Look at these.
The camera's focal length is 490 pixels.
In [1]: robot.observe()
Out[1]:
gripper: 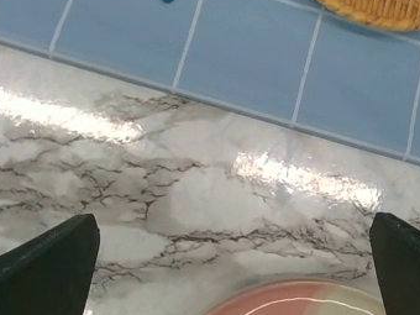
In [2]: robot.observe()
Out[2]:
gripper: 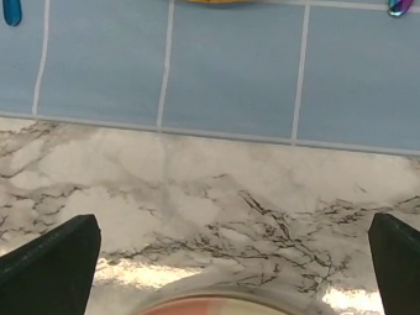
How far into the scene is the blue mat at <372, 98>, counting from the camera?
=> Somewhere near 0.276 m.
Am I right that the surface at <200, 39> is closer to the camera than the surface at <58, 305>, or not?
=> no
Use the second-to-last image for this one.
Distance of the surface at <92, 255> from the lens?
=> I'd estimate 0.148 m.
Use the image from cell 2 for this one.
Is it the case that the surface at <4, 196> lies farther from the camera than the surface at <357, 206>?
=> yes
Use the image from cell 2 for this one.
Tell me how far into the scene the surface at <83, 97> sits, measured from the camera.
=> Its depth is about 0.314 m.
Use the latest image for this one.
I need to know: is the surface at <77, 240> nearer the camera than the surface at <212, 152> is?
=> yes
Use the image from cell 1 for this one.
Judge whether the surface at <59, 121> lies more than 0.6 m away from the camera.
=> no
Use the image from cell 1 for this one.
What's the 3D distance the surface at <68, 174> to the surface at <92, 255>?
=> It's about 0.190 m.
